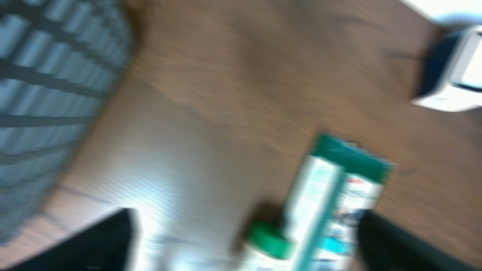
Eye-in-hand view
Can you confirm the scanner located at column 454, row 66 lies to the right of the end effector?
Yes.
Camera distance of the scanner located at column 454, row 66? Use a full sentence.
The range from the camera to the scanner located at column 454, row 66 is 368 millimeters.
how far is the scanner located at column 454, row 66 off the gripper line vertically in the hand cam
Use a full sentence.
In the tool frame, the up-or-down offset from the tool line to the scanner located at column 454, row 66 is 5 millimeters up.
